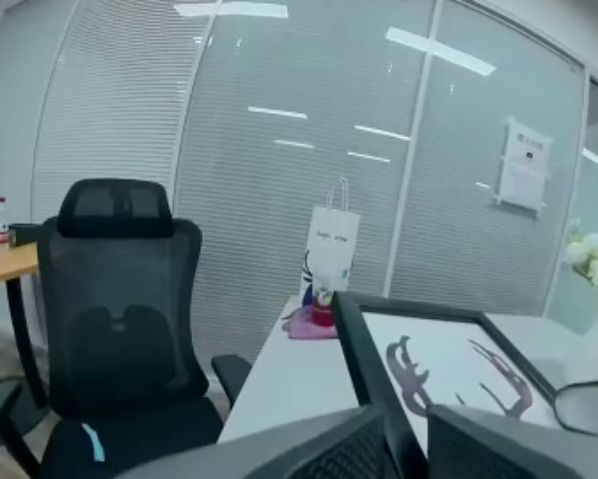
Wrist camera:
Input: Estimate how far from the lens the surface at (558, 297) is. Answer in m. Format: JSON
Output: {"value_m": 1.175}
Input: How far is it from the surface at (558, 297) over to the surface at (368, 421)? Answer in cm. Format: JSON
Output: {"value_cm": 199.8}
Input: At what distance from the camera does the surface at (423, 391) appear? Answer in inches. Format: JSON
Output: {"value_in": 4.4}
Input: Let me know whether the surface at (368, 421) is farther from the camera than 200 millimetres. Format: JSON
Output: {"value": false}
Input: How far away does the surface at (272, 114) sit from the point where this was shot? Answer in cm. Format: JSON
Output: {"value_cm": 128.8}
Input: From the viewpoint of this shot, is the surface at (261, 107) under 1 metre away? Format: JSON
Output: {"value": false}
